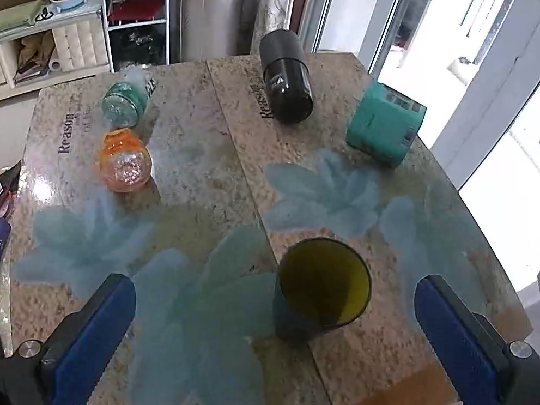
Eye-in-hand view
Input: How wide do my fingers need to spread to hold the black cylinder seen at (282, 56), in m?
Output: Around 0.069 meters.
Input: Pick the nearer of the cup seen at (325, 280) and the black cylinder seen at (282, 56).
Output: The cup.
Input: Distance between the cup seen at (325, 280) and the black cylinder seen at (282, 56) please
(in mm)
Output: Around 359 millimeters.
